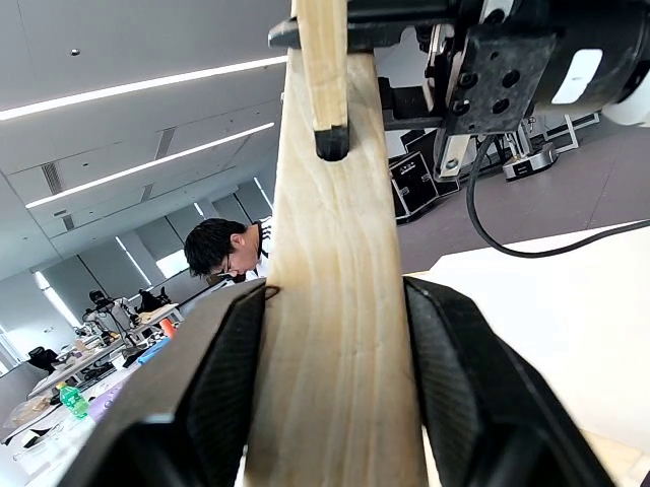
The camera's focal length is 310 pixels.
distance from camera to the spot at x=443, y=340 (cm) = 6.3
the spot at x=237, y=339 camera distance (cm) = 6.8
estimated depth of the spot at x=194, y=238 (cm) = 108.3
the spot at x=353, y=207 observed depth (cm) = 9.5
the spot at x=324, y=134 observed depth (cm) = 9.8
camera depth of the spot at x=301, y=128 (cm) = 11.0
